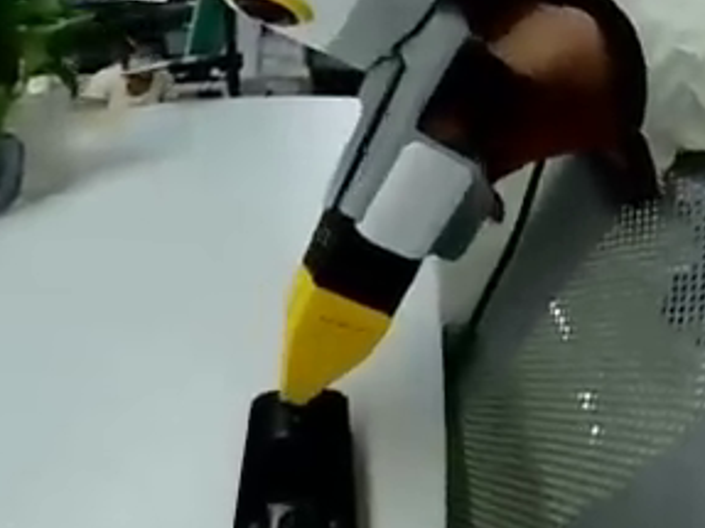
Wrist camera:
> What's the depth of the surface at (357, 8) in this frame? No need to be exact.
145 mm
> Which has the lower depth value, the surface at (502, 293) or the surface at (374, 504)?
The surface at (374, 504)
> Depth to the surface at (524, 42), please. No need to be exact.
141 mm
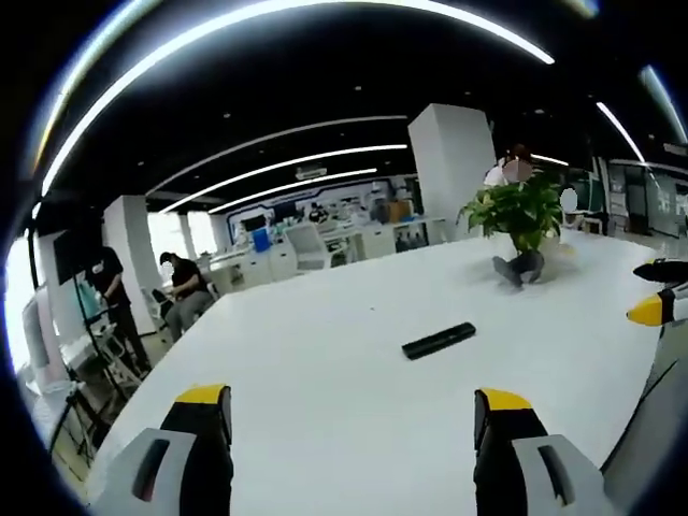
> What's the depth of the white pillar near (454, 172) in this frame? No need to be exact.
2604 mm
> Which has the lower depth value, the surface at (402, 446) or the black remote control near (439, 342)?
The surface at (402, 446)
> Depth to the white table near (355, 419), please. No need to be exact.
267 mm
